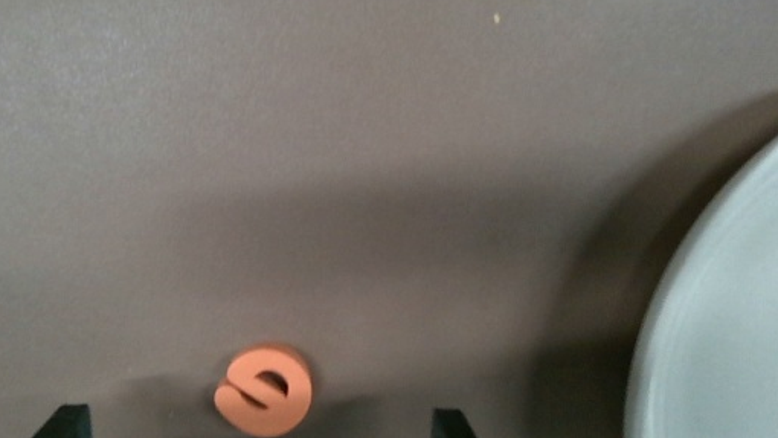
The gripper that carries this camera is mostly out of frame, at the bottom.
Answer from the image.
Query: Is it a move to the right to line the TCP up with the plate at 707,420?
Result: yes
